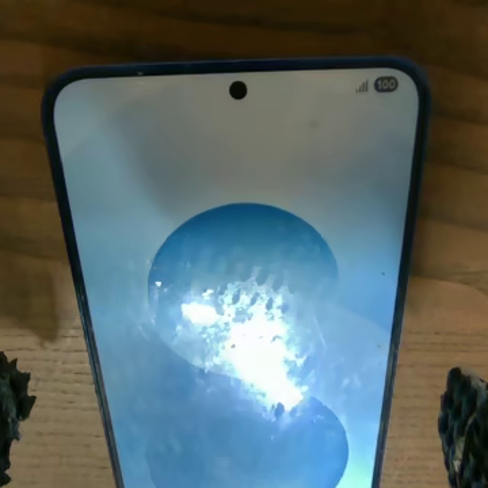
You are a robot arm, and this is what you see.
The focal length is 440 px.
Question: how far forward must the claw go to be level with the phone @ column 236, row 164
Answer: 1.8 cm

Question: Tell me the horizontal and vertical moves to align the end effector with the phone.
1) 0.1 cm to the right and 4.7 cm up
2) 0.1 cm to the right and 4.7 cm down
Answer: 1) 0.1 cm to the right and 4.7 cm up

